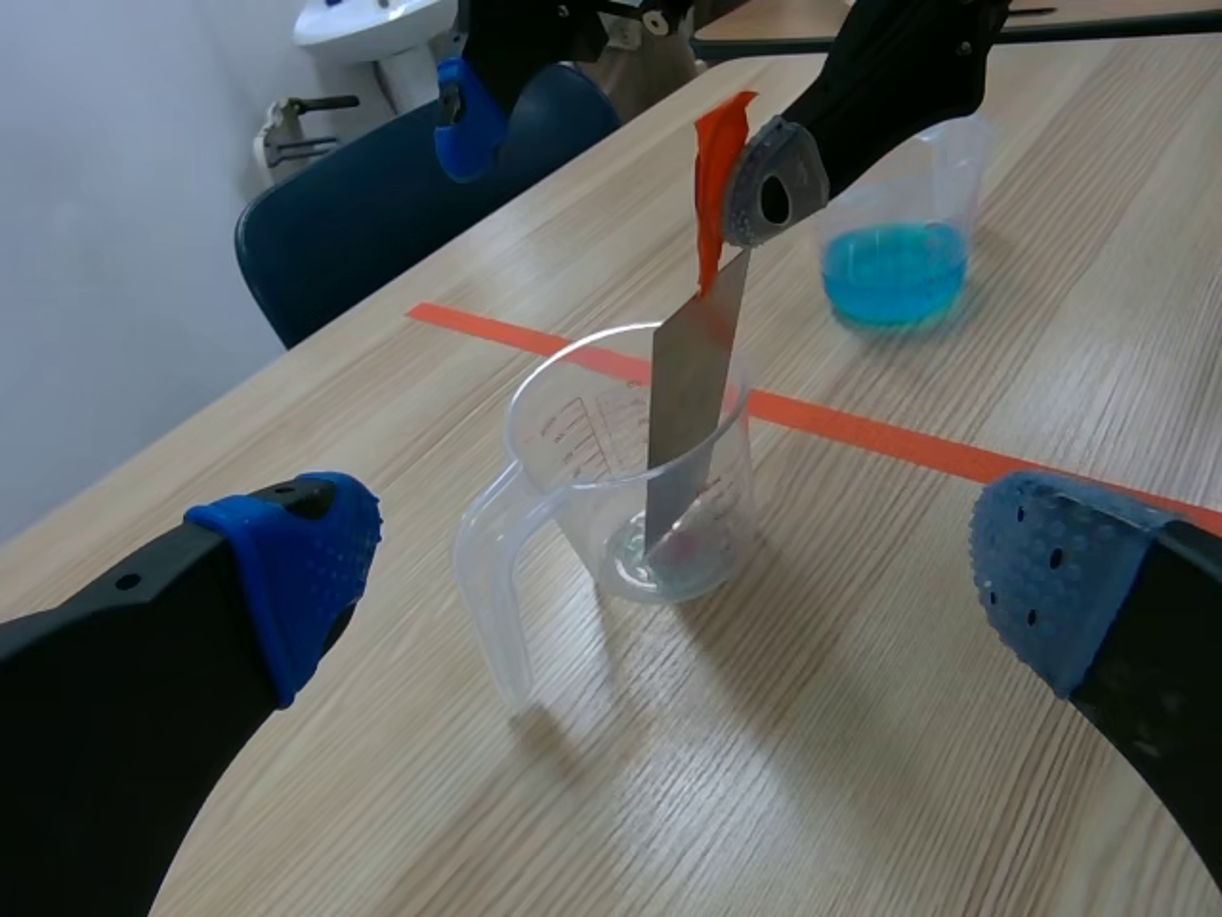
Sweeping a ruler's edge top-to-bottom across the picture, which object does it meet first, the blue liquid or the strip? the blue liquid
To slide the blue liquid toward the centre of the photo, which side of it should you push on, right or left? right
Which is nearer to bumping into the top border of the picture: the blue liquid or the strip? the blue liquid
